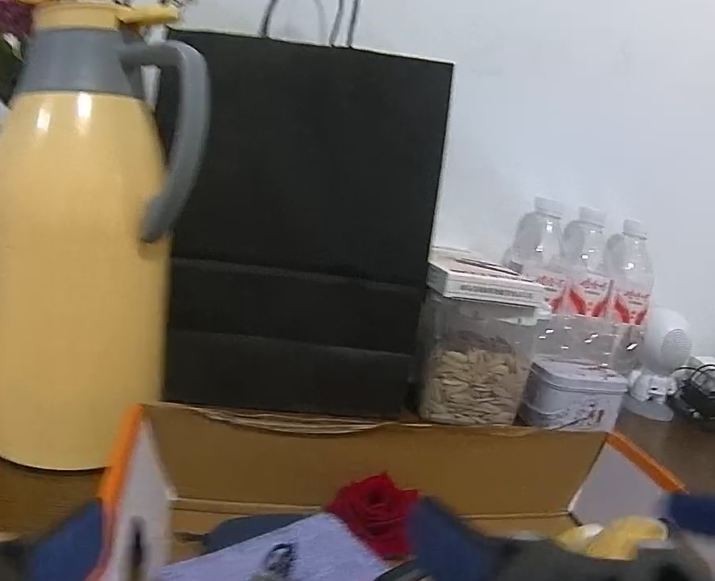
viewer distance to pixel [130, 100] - 14 inches
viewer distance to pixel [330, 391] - 21 inches
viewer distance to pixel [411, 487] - 15 inches
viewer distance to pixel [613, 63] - 26 inches
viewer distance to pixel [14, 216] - 13 inches
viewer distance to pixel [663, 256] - 28 inches
